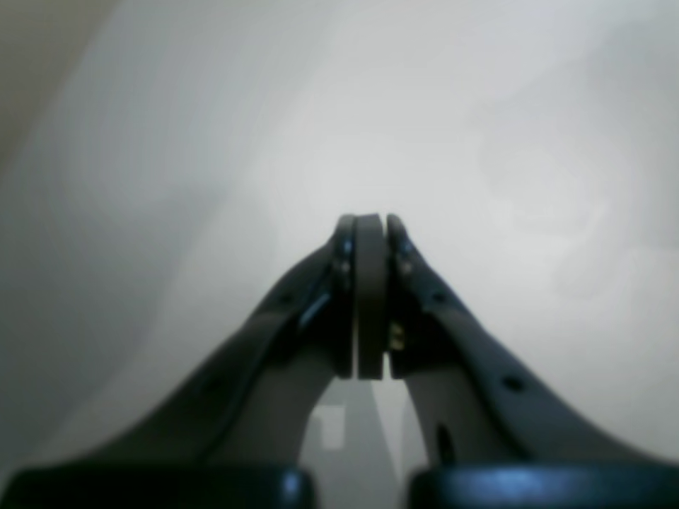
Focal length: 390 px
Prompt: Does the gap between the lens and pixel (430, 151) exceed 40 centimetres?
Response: no

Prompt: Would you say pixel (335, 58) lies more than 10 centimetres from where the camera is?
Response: yes

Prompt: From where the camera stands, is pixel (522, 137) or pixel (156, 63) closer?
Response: pixel (522, 137)

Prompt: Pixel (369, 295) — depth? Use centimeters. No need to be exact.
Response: roughly 9 centimetres

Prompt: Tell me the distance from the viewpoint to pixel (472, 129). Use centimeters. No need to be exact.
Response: roughly 16 centimetres

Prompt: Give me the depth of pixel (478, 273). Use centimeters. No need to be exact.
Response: roughly 15 centimetres

